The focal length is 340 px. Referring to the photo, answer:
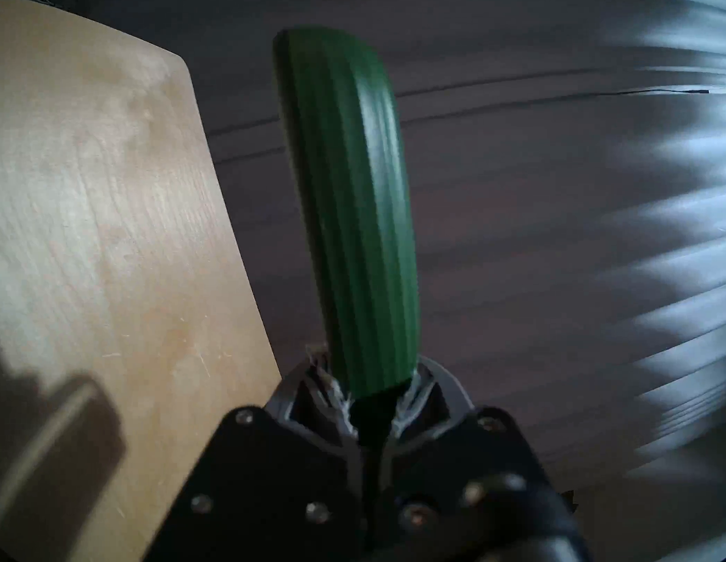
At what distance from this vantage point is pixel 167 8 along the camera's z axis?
2.542 feet

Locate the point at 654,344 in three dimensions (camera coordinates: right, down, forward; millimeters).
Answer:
(1246, 290, 1267)

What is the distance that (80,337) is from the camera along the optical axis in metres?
0.175

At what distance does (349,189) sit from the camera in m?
0.072

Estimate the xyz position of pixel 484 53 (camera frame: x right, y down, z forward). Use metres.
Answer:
(0.341, -0.641, 0.850)

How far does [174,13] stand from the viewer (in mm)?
783

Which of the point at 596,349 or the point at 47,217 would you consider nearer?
the point at 47,217

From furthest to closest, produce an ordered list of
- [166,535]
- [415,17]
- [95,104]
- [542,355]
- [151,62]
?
[542,355]
[415,17]
[151,62]
[95,104]
[166,535]

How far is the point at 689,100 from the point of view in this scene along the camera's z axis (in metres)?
0.893

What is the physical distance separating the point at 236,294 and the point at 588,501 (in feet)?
6.609

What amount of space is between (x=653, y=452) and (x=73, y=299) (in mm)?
2346

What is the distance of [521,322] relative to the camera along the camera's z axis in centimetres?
120.4

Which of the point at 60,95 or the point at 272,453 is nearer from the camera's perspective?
the point at 272,453

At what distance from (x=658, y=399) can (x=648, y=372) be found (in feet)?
0.674

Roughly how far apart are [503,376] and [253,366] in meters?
1.129

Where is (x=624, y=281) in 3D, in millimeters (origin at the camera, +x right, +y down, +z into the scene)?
(1000, 11, 1170)

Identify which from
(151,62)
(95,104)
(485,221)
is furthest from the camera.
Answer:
(485,221)

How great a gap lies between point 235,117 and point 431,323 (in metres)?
0.912

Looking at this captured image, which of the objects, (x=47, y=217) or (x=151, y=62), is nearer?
(x=47, y=217)

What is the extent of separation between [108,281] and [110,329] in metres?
0.031

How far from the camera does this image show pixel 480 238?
1.089 meters

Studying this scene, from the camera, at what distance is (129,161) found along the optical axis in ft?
0.780

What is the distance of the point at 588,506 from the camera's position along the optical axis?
4.824 feet
